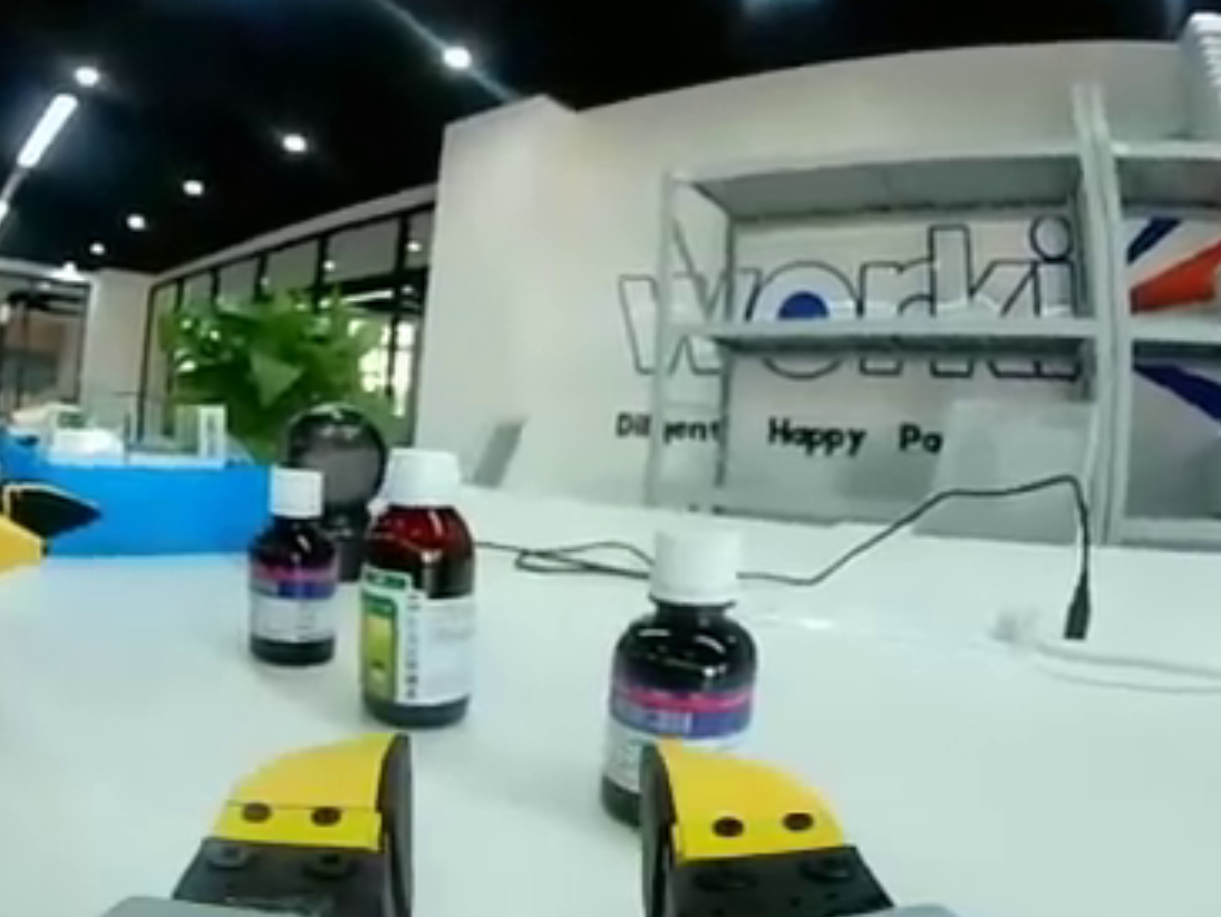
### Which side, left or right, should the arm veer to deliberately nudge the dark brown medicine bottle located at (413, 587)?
left

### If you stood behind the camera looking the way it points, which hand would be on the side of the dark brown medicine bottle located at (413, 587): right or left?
left

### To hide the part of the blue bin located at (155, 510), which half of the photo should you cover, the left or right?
left

